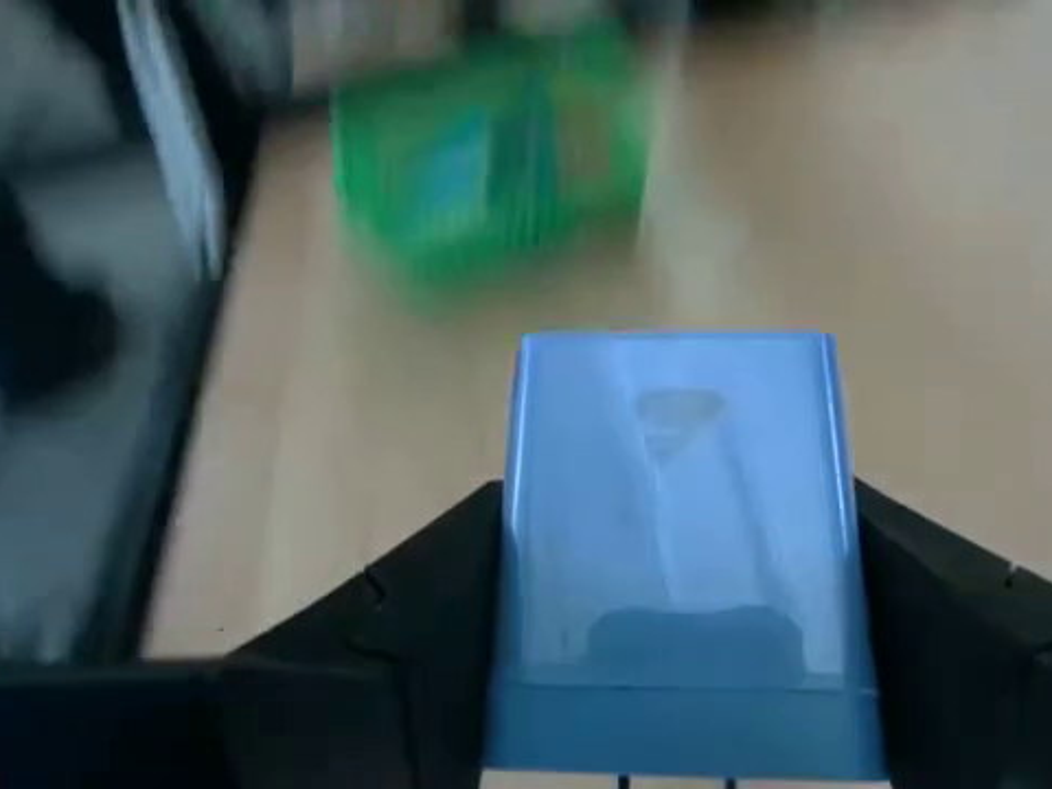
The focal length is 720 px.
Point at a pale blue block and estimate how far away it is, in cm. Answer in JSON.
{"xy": [673, 527], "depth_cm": 8.4}
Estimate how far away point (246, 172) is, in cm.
40.8
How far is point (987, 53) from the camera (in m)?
0.359
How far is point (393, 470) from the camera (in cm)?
27.5
